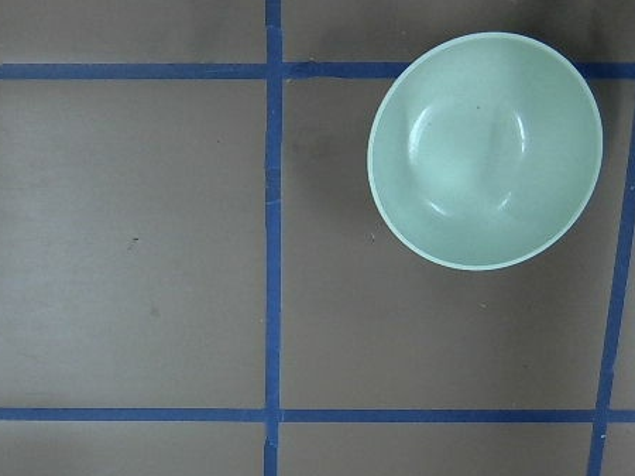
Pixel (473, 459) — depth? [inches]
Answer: 19.1
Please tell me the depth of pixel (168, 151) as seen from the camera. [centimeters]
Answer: 43.1
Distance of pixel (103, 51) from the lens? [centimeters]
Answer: 41.8
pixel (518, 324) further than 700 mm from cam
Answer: no
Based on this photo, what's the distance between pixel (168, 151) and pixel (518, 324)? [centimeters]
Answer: 26.8
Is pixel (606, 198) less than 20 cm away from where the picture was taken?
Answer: no
